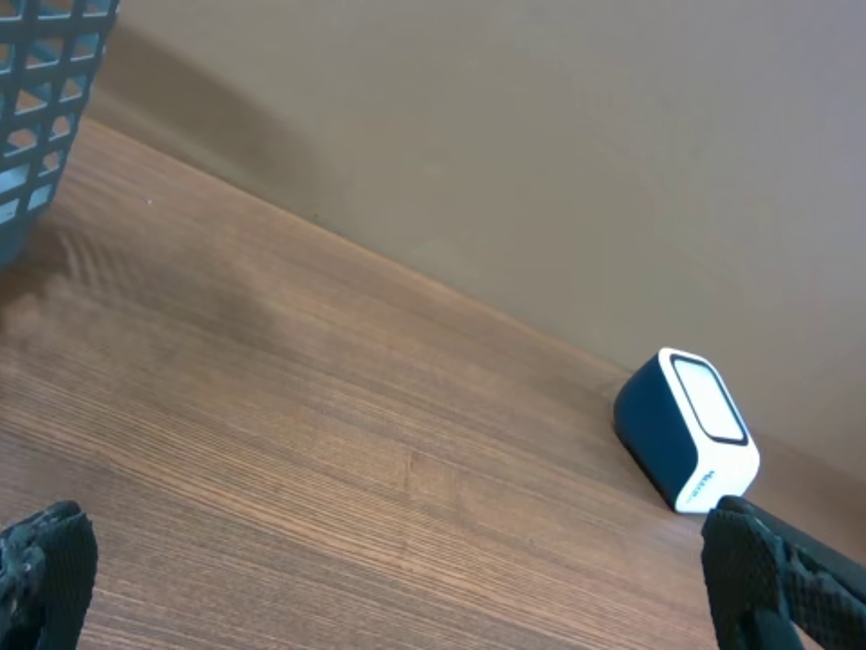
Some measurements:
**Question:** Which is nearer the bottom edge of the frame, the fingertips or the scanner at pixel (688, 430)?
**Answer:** the fingertips

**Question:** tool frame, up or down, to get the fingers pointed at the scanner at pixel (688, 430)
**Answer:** down

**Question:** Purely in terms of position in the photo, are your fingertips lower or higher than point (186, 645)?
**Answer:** higher

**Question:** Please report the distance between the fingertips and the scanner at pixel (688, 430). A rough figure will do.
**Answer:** 44 cm

